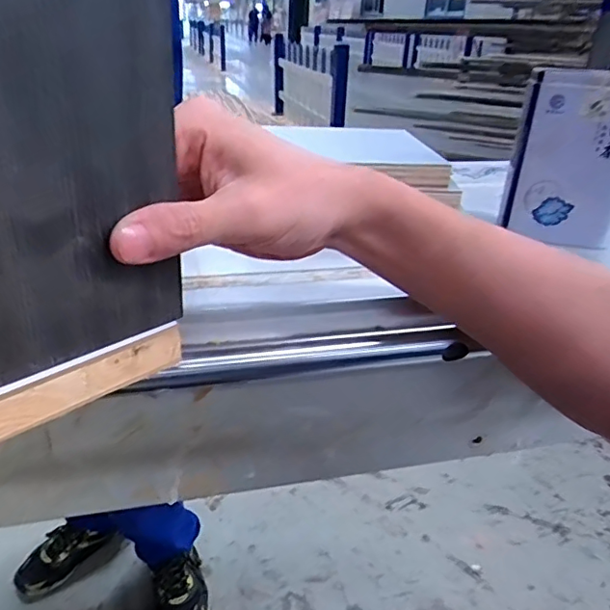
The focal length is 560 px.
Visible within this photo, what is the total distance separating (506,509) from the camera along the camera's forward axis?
50.09 inches

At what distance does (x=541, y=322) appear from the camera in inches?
11.91

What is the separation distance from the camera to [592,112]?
16.16 inches

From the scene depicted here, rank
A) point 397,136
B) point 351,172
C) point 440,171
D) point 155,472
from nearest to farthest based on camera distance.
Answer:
1. point 351,172
2. point 155,472
3. point 440,171
4. point 397,136

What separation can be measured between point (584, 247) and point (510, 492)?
104.6 cm

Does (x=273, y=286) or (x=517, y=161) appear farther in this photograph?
(x=517, y=161)

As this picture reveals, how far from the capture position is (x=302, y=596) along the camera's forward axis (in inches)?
42.43

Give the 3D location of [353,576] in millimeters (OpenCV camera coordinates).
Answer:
(98, 553, 1111)

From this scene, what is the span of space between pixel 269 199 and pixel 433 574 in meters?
1.100

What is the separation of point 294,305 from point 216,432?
0.329 feet

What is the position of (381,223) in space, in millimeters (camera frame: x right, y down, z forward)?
(39, -42, 288)

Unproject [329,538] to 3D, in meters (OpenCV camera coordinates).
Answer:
(0.052, 0.503, 1.180)

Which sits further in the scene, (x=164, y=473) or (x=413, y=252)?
(x=164, y=473)

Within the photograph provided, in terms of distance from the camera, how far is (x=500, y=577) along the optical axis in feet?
3.665

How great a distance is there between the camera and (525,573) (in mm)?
1129

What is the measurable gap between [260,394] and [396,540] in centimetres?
97.7

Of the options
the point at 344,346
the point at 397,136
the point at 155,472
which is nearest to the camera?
the point at 344,346

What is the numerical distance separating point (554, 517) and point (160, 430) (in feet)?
3.950

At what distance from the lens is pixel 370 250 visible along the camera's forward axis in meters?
0.299

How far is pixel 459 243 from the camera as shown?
29.4 centimetres

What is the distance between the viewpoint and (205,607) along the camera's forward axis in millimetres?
1033

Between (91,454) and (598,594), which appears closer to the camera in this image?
(91,454)

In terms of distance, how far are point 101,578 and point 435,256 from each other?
108.0 cm
